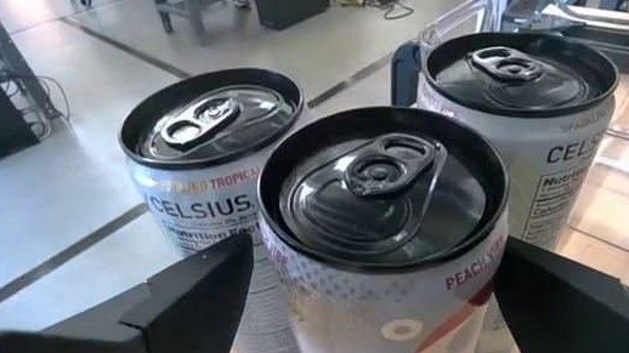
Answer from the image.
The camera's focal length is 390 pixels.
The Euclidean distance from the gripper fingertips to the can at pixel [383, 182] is 2.9cm.
